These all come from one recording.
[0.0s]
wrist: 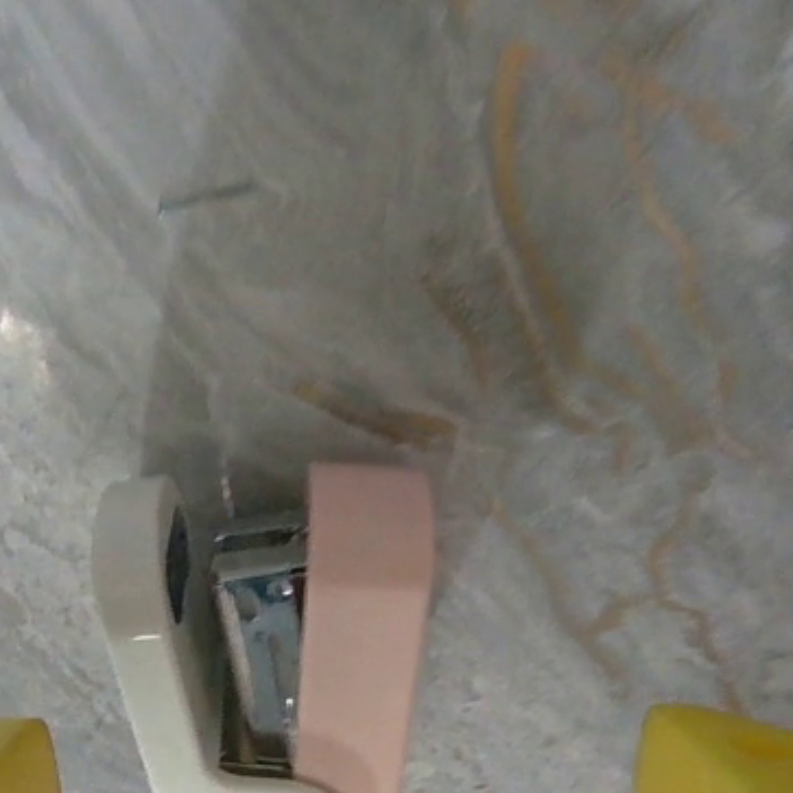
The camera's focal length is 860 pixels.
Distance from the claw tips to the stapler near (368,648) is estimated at 1.7 cm.
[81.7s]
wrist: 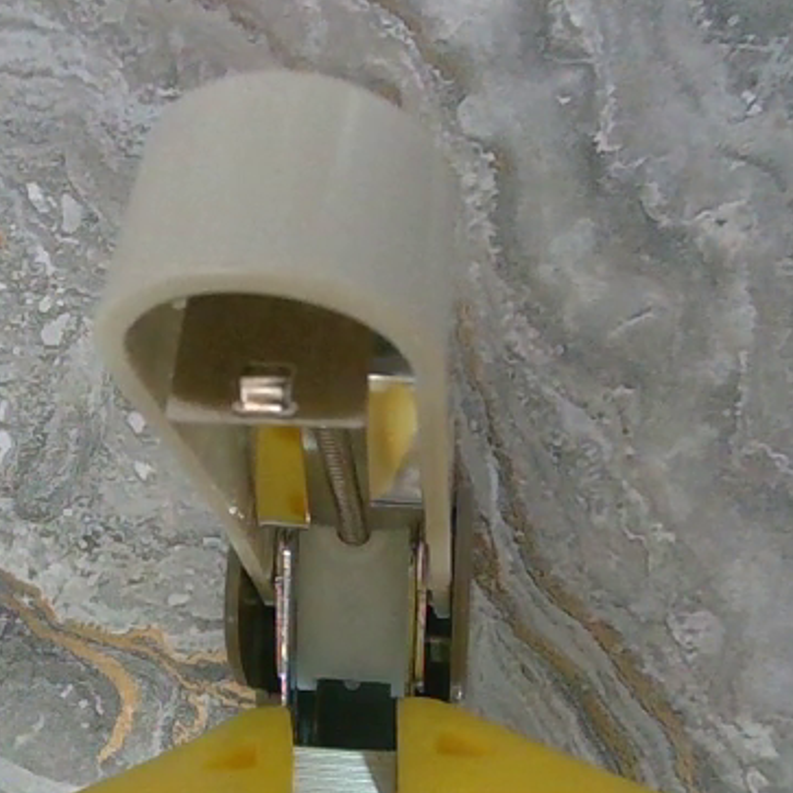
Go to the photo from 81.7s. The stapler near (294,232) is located 6.7 cm from the end effector's fingertips.
